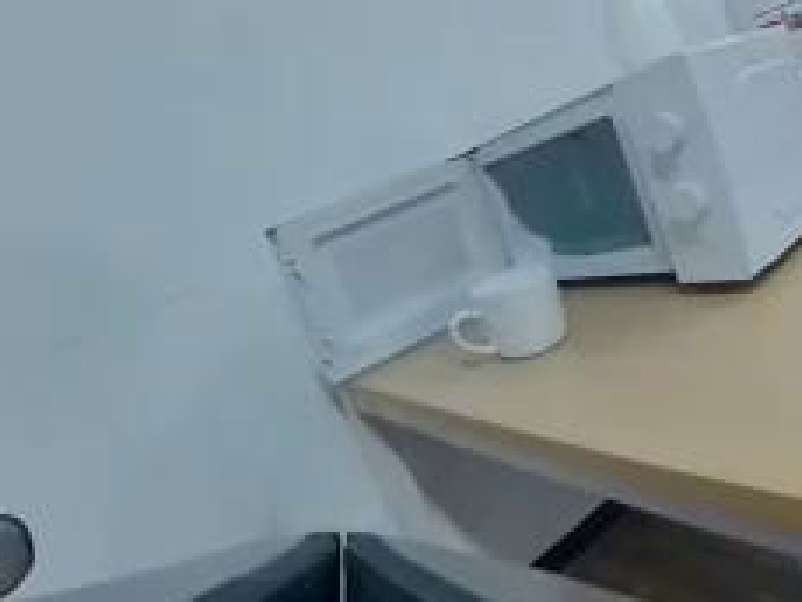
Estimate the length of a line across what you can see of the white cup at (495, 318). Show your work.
Real span ≈ 13.0 cm
Opposite edges: (449, 330), (557, 303)
Apparent span = √((557 − 449)² + (330 − 303)²) = 111 px
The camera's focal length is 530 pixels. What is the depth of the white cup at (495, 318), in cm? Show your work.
Distance from the camera = focal length × real span ÷ apparent span = 530 × 13.0 ÷ 111 = 62.1 cm
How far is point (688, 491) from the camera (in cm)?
29.1
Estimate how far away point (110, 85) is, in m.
0.862
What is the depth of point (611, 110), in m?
0.581
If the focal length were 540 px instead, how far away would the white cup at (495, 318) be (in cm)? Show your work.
Distance from the camera = focal length × real span ÷ apparent span = 540 × 13.0 ÷ 111 = 63.2 cm
